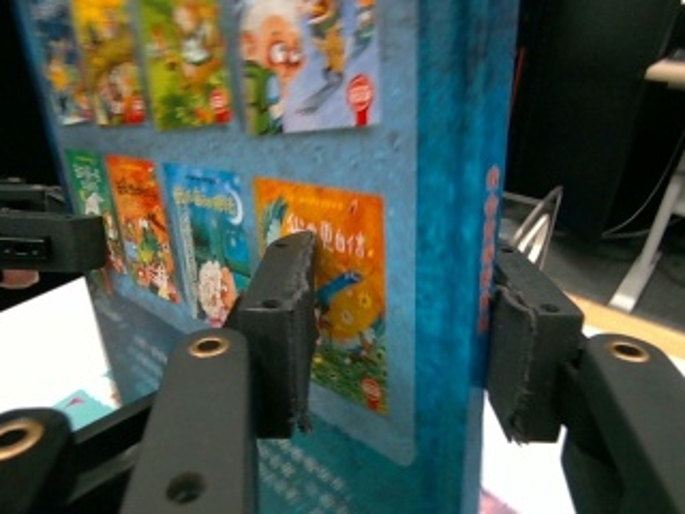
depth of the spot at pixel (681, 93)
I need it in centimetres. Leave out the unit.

147.2

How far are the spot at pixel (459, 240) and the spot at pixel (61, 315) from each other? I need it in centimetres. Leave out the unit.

49.9

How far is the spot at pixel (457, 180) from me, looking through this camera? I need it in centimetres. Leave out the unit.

7.2

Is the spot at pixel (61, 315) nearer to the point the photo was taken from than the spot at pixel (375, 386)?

No.

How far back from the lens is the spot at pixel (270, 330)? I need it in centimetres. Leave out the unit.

7.1

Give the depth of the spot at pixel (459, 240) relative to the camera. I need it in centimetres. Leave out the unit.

7.5

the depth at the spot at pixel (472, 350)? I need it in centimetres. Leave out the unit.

8.0

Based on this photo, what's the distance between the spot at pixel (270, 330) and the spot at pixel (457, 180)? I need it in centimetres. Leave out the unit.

3.7

